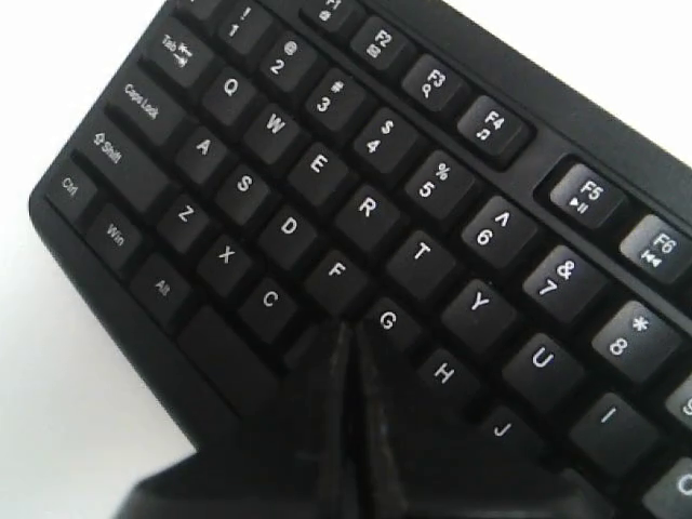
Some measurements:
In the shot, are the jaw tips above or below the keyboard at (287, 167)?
Below.
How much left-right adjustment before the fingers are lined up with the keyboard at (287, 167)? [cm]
1.8cm left.
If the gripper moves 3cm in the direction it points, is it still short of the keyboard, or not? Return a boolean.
True
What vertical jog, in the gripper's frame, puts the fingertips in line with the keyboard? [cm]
3.9cm up.
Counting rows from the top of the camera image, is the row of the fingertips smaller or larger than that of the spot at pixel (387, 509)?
Smaller.
